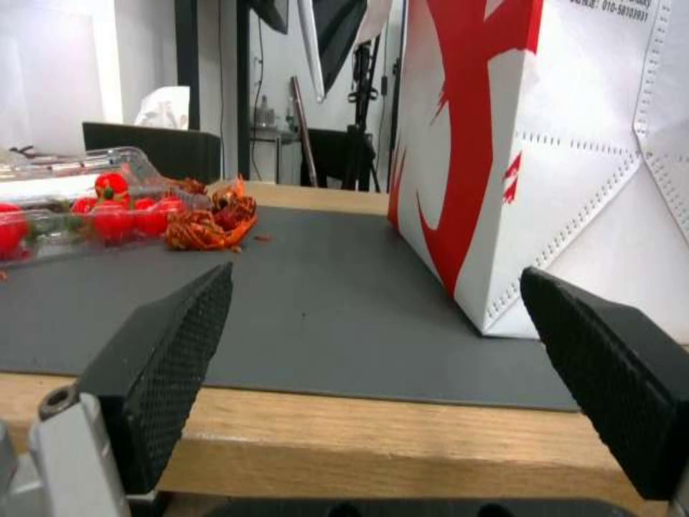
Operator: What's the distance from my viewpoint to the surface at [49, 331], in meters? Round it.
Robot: 0.20
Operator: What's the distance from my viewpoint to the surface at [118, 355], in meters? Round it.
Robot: 0.08
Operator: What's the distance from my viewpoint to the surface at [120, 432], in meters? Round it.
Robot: 0.07
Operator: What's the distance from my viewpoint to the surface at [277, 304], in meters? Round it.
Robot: 0.24
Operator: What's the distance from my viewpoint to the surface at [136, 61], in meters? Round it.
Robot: 0.80
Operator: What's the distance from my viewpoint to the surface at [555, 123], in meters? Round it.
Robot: 0.20
